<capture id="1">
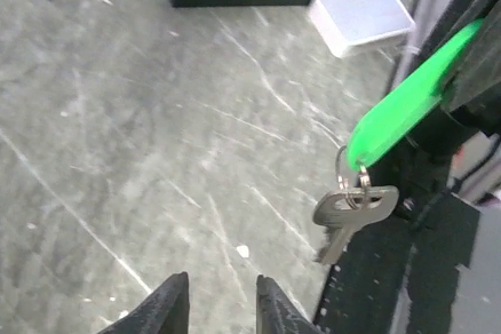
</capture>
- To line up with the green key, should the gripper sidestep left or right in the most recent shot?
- right
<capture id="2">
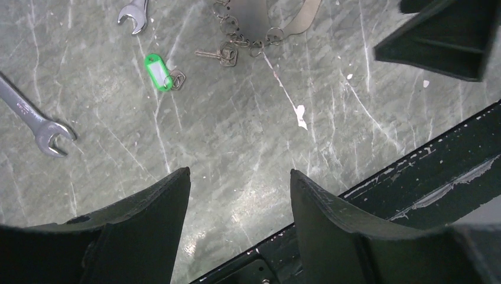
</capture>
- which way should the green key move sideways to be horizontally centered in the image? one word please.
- right
